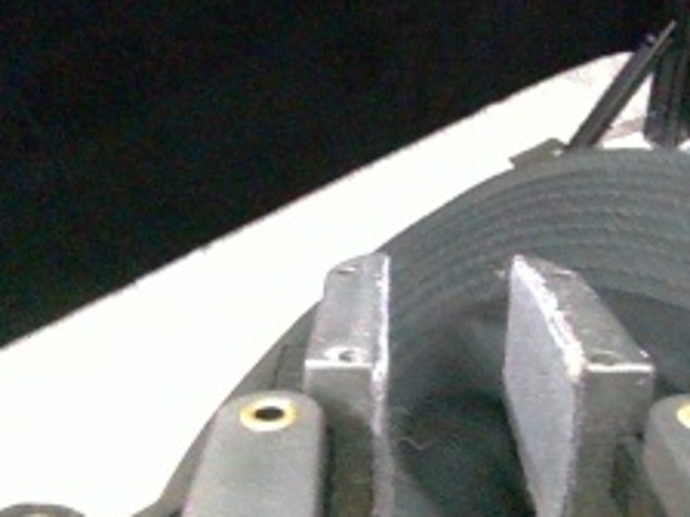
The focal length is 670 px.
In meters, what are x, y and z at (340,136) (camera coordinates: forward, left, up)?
(1.201, 0.006, 0.218)

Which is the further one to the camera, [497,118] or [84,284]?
[497,118]

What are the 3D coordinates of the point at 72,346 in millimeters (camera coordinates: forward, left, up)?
(1190, 472, -153)

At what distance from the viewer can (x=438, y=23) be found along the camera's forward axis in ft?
3.684

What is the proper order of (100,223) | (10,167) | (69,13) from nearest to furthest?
(69,13) < (10,167) < (100,223)

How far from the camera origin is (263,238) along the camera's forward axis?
1.271m

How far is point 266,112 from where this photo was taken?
1.101 meters

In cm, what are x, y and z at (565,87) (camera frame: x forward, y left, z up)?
(135.0, -45.3, 35.1)

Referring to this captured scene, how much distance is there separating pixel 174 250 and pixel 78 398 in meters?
0.292

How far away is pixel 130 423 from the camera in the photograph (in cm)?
107.7

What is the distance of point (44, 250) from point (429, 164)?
706mm

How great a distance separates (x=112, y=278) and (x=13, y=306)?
16.0 cm

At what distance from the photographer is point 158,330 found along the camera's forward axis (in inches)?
46.35

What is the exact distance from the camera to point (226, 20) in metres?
0.979

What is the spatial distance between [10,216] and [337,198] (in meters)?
0.560

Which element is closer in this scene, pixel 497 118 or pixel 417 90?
pixel 417 90

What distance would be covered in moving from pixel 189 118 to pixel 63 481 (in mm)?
586

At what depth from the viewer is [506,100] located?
1.310m

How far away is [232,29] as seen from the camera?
3.247 feet

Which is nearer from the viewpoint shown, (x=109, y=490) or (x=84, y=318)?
(x=109, y=490)

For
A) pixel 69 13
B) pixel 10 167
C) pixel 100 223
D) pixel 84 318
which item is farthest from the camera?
pixel 84 318

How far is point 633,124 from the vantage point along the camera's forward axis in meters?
1.429

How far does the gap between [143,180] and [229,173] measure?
14.3 cm
